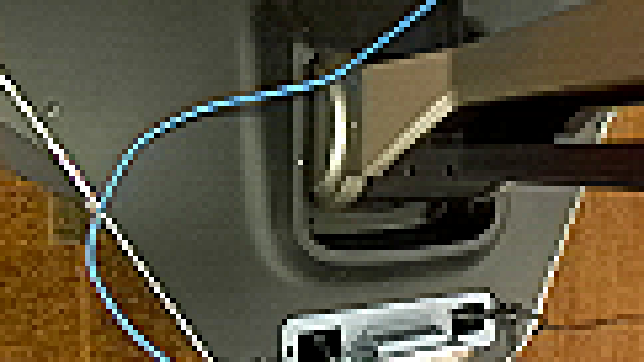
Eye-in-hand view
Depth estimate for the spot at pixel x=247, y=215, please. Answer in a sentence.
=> Seen from the camera, the spot at pixel x=247, y=215 lies at a depth of 15.1 in.
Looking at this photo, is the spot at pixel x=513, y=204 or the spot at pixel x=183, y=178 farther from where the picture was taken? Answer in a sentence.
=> Of the spot at pixel x=513, y=204 and the spot at pixel x=183, y=178, the camera is farther from the spot at pixel x=513, y=204.
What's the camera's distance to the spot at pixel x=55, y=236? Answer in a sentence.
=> The estimated depth of the spot at pixel x=55, y=236 from the camera is 24.7 in.
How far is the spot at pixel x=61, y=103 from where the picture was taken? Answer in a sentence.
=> Along the camera's viewing axis, the spot at pixel x=61, y=103 is 13.7 in out.
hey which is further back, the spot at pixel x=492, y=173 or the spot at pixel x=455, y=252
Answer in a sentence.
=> Comparing the spot at pixel x=492, y=173 with the spot at pixel x=455, y=252, the object at greater depth is the spot at pixel x=455, y=252.
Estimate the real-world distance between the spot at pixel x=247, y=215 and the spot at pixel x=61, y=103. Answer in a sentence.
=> The distance from the spot at pixel x=247, y=215 to the spot at pixel x=61, y=103 is 6.1 in.
